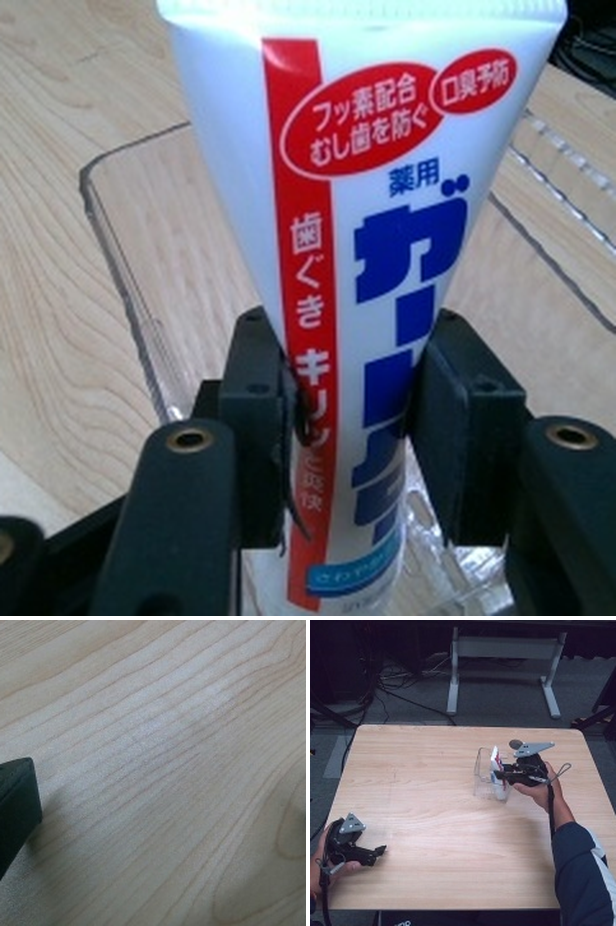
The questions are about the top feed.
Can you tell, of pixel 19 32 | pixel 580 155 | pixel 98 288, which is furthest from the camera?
pixel 19 32

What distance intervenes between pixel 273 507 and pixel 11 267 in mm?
206

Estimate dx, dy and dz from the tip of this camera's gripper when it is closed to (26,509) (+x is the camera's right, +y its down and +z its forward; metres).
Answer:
(-0.098, 0.057, 0.066)

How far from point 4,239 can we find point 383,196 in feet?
0.758

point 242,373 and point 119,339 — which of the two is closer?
point 242,373

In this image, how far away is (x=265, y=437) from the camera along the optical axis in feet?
0.247

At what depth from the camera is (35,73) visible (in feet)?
1.064

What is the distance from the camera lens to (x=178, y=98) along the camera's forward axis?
1.026 ft

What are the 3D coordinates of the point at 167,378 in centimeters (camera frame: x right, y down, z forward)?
(-5.1, 2.6, 20.3)

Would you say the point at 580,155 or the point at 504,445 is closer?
the point at 504,445

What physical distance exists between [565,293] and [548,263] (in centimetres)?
1.7

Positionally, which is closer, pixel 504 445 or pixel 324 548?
pixel 504 445

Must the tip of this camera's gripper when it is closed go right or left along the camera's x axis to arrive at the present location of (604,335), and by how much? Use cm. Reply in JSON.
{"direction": "right", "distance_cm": 11.2}

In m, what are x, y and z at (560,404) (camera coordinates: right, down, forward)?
(0.093, 0.036, 0.206)

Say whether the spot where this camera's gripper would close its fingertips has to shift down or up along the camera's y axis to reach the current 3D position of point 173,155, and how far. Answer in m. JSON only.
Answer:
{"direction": "up", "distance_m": 0.045}

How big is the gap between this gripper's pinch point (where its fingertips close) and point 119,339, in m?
0.133

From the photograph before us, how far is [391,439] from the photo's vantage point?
0.092 m

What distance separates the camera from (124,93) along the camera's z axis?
1.032 feet

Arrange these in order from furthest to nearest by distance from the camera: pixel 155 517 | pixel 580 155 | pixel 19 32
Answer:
pixel 19 32 > pixel 580 155 > pixel 155 517

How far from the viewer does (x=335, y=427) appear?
0.087m

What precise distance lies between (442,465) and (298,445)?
0.075 ft

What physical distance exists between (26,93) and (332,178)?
314mm

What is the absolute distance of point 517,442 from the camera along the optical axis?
0.074 metres

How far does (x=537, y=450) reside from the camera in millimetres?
67

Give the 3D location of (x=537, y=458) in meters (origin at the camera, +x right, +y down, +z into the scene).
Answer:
(0.027, 0.018, 0.067)

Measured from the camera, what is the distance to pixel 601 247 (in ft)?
0.832
